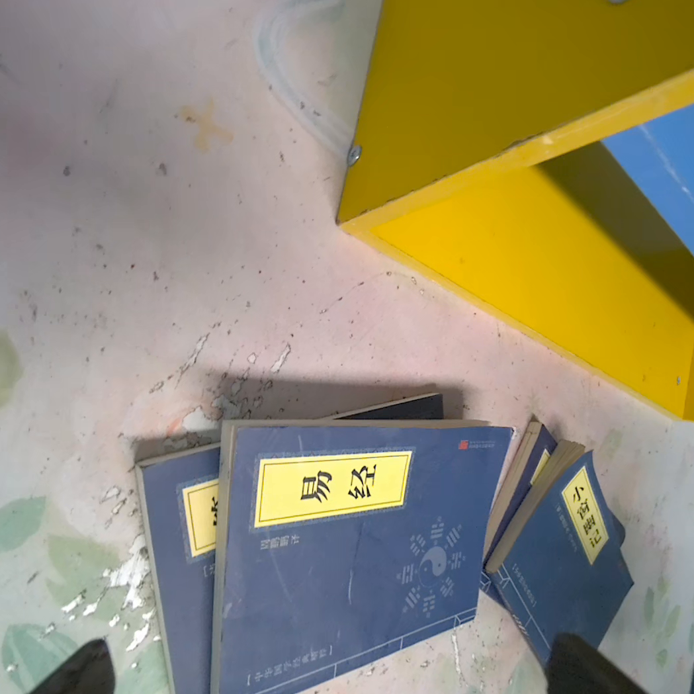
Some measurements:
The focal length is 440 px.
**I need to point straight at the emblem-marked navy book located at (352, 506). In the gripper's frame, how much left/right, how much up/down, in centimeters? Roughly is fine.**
Right: 2 cm; down: 6 cm.

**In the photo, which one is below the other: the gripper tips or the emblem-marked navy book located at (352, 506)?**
The gripper tips.

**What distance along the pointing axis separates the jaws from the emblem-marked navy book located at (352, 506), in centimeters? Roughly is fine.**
12 cm.

